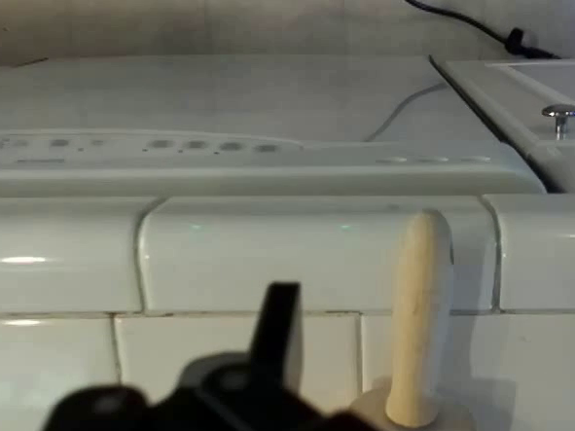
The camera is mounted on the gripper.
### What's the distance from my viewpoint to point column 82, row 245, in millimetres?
Depth: 325 mm.

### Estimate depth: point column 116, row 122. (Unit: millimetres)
The depth is 564 mm.

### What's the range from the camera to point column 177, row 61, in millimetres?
Looks like 1119 mm.

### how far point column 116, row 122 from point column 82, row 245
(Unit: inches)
I get 10.1 in.

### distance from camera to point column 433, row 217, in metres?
I'd say 0.275 m.

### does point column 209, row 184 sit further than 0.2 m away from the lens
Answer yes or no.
Yes

